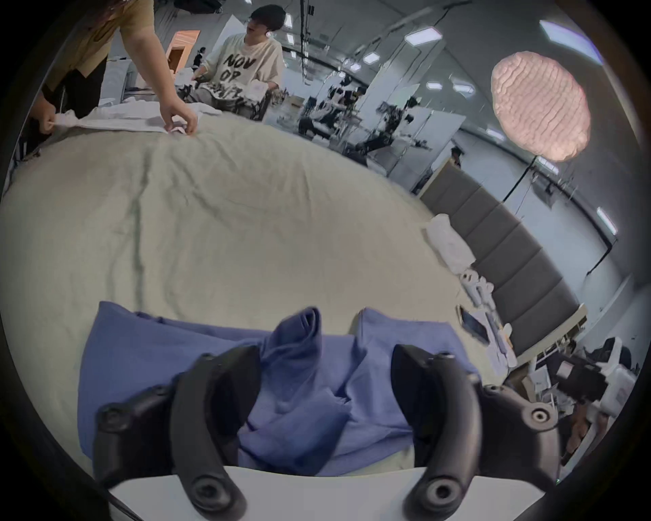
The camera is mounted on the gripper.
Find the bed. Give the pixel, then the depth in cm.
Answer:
column 246, row 226, 24.4 centimetres
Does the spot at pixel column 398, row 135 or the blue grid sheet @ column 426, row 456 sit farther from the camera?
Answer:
not in frame
